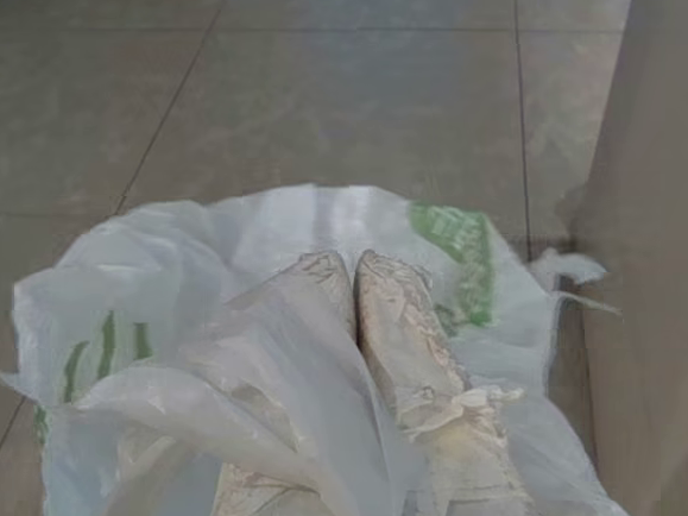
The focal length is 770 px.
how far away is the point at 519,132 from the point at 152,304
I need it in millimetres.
Roughly 1116 millimeters
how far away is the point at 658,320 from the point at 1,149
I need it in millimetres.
Roughly 1096 millimeters
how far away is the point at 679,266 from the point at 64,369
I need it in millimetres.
Roughly 513 millimeters
